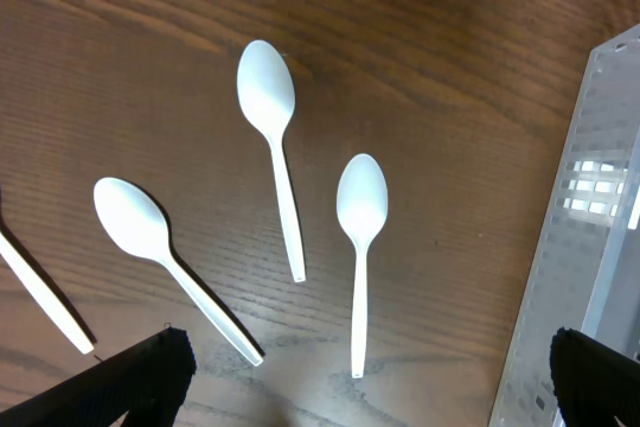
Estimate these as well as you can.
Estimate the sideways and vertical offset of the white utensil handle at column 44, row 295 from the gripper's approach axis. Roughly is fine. left 22 cm / down 9 cm
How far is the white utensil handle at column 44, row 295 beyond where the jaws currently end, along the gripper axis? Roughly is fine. 14 cm
